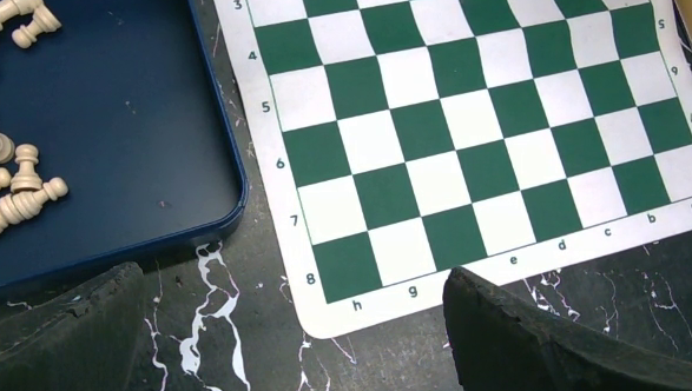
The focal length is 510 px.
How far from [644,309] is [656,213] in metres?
0.068

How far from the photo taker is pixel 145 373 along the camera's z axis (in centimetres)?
27.8

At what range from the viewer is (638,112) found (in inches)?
15.34

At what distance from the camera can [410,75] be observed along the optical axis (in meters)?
0.352

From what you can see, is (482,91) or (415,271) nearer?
(415,271)

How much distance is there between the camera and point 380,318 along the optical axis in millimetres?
316

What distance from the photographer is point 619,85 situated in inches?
15.36

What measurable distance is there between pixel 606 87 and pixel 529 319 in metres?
0.338

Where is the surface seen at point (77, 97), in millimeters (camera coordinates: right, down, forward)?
(-163, -60, 297)

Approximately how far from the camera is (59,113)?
0.292 m

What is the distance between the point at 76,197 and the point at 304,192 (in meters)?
0.136

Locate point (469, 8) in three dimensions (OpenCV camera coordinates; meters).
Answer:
(0.086, -0.132, 0.373)

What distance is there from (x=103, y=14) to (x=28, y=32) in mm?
45

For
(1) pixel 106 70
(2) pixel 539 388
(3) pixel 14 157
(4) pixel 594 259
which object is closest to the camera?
(2) pixel 539 388

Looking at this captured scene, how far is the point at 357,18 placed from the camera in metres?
0.351

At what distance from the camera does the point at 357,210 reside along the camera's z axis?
32.5 centimetres

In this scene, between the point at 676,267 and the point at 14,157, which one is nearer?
the point at 14,157

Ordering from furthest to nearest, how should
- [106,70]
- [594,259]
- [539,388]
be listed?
[594,259], [106,70], [539,388]

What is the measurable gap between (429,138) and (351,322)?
0.131m

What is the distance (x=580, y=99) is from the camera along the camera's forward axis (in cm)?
38.0

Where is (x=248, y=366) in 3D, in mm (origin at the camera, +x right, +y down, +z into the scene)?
(-58, 101, 292)

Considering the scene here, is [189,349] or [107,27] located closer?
[189,349]

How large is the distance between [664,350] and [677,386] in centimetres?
35.3
